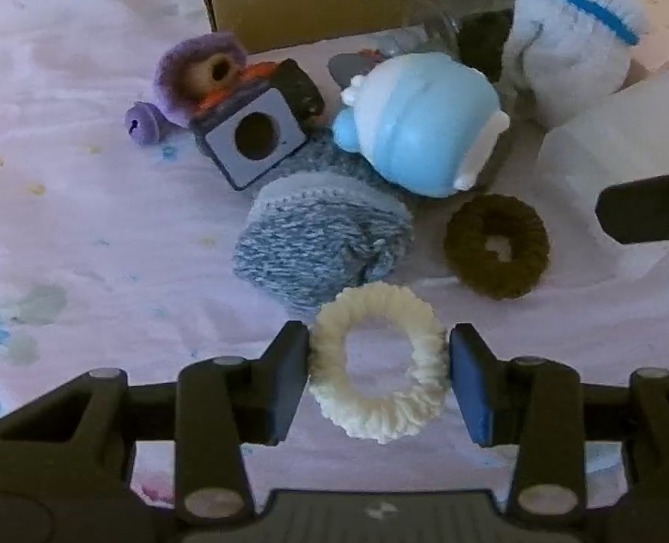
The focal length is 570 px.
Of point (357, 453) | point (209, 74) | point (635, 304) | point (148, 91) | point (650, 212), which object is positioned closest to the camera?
point (650, 212)

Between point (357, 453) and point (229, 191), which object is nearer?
point (357, 453)

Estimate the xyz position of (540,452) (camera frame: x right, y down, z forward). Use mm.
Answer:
(28, 26, 72)

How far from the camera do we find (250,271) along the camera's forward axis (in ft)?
0.587

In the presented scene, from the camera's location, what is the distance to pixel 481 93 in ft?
0.540

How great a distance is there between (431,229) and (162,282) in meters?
0.106

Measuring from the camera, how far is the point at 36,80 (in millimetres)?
273

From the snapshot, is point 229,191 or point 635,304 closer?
point 635,304

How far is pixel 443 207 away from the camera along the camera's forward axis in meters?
0.222

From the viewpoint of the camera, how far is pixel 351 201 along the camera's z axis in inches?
6.93

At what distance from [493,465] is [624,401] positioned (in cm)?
9.0

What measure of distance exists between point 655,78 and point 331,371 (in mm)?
187

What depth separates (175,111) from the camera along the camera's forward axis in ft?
0.744

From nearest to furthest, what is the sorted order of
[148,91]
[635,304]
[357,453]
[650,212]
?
[650,212], [357,453], [635,304], [148,91]

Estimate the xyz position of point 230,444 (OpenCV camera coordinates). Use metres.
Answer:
(-0.015, 0.025, 0.078)

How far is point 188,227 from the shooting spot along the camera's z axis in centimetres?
22.4

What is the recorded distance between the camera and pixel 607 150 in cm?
18.9

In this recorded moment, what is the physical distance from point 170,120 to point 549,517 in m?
0.217

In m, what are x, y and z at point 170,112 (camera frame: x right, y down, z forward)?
(-0.070, -0.066, 0.227)

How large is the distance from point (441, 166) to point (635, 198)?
0.193 ft

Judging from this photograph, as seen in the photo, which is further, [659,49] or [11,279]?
[659,49]

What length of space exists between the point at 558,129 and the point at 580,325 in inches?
2.96

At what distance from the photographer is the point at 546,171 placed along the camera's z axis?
222 mm
